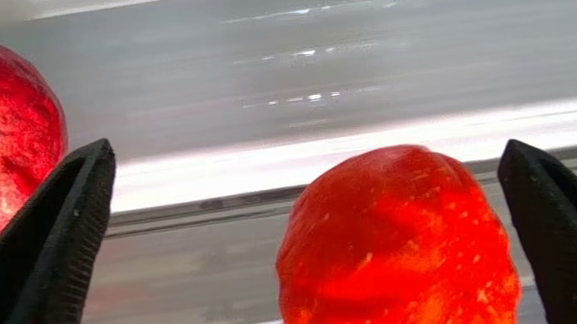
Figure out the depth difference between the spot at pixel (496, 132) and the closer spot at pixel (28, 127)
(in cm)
roughly 7.8cm
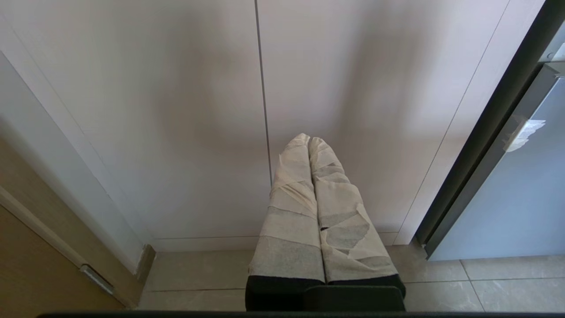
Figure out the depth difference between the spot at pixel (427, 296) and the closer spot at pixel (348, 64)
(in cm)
roughly 41.9cm
